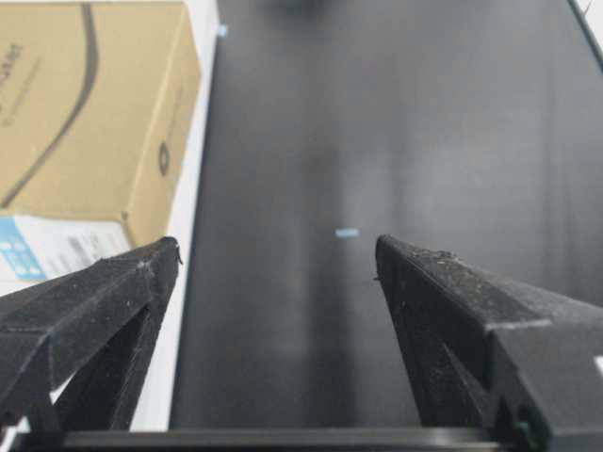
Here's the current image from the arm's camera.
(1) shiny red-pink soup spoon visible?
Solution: no
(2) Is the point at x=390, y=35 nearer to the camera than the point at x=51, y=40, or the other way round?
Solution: point at x=51, y=40
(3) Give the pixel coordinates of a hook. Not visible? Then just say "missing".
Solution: missing
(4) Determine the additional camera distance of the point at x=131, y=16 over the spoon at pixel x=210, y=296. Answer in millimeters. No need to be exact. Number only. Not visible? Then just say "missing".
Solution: missing
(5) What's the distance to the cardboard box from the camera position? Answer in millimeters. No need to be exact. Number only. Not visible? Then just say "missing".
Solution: 429
